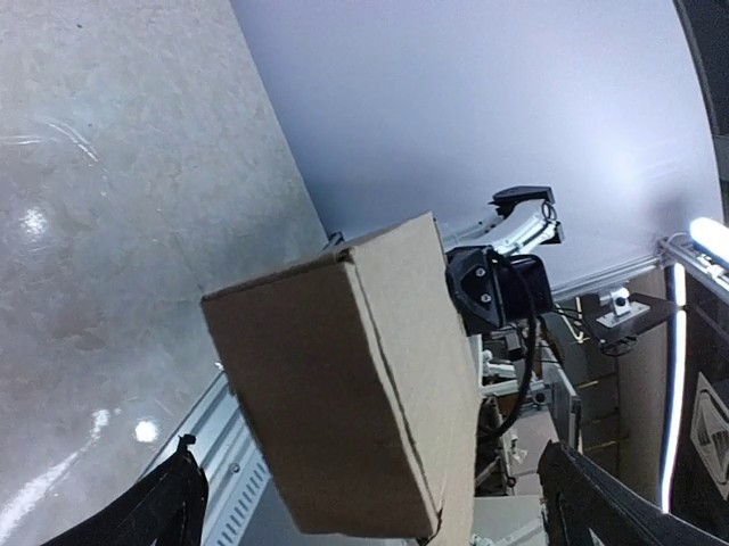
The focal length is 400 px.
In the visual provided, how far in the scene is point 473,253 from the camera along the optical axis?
30.1 cm

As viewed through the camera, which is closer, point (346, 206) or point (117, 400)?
point (117, 400)

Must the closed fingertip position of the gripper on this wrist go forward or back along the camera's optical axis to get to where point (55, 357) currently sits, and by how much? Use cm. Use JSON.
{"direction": "forward", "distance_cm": 13.0}

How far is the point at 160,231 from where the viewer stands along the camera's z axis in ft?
1.219

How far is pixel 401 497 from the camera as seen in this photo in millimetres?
108

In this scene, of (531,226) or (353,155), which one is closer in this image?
(531,226)

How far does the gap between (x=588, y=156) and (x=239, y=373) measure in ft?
2.792

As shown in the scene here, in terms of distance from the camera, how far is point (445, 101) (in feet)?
2.458

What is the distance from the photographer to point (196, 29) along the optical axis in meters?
0.523

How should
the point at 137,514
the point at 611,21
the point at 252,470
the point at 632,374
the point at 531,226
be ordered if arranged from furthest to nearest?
1. the point at 632,374
2. the point at 611,21
3. the point at 531,226
4. the point at 252,470
5. the point at 137,514

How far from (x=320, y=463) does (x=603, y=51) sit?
905 mm

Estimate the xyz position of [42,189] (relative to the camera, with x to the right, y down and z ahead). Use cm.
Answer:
(-25.6, -6.7, 24.3)

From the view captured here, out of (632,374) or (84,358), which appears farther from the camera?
(632,374)

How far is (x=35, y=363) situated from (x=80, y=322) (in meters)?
0.054

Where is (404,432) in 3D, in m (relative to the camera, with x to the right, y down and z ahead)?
(0.011, 0.045, 0.106)

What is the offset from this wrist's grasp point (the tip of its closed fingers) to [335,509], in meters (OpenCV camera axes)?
(-0.011, 0.024, 0.019)

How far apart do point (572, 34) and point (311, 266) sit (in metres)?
0.857

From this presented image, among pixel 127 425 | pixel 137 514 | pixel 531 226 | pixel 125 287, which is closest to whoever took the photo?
pixel 137 514

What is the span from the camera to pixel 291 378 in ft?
0.348

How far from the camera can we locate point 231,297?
107 mm

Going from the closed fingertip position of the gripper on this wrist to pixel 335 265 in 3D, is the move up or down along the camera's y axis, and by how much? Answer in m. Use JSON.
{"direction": "up", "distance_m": 0.053}

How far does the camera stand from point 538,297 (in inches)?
12.88

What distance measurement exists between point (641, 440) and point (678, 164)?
514.8 centimetres

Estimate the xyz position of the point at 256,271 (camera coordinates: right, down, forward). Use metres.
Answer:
(-0.147, -0.003, 0.531)

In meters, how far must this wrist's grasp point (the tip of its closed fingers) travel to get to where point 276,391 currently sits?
0.034

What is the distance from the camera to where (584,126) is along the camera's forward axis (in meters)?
0.716

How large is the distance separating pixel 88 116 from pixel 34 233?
0.139 m
